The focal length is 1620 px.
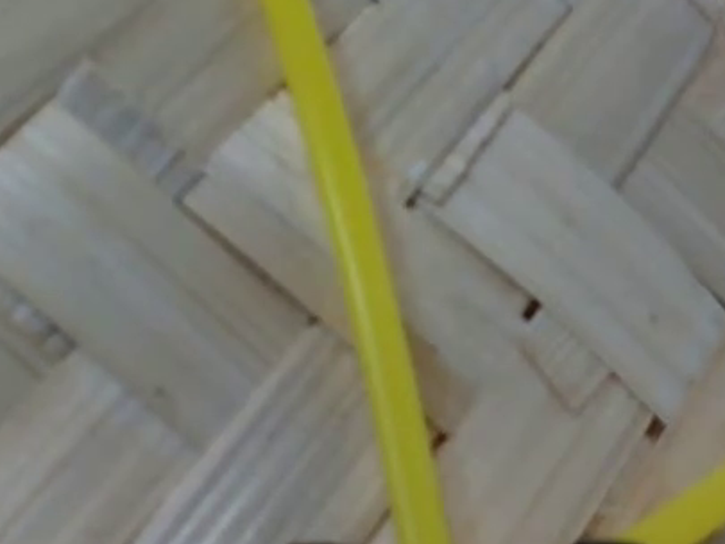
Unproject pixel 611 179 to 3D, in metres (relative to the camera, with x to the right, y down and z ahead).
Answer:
(0.021, -0.008, 0.136)

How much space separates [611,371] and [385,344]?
0.02 metres

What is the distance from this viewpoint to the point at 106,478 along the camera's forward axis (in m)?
0.12

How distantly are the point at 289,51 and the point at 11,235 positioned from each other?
0.089 ft

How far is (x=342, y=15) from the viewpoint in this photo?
0.13 metres

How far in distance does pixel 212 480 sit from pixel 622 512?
0.03m

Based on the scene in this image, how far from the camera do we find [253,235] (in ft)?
0.41

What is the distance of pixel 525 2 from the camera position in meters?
0.14

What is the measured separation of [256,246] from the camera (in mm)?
124

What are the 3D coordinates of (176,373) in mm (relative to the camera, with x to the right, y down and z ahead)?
(-14, 7, 120)

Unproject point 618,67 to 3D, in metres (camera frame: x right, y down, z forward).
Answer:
(0.022, -0.018, 0.140)

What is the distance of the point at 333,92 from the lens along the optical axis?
5.11 inches

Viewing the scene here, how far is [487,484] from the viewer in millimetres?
122

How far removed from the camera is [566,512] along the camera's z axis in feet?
0.40

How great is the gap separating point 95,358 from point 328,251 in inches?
0.78

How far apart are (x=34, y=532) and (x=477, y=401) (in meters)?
0.03

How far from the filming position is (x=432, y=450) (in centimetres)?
12.2
